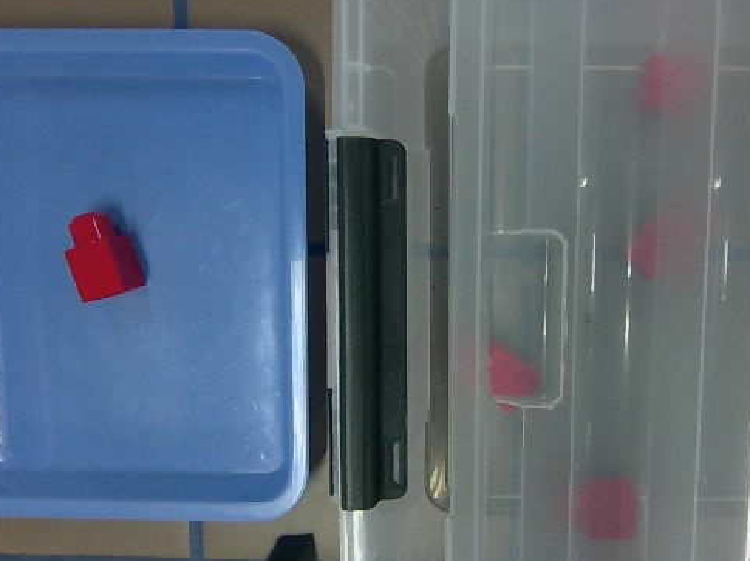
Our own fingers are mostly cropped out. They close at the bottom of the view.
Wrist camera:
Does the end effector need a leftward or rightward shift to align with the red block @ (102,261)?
Left
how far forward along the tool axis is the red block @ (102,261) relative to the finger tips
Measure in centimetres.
~32.5 centimetres
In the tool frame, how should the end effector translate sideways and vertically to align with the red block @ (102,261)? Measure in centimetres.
26.5 centimetres to the left, then 3.9 centimetres up
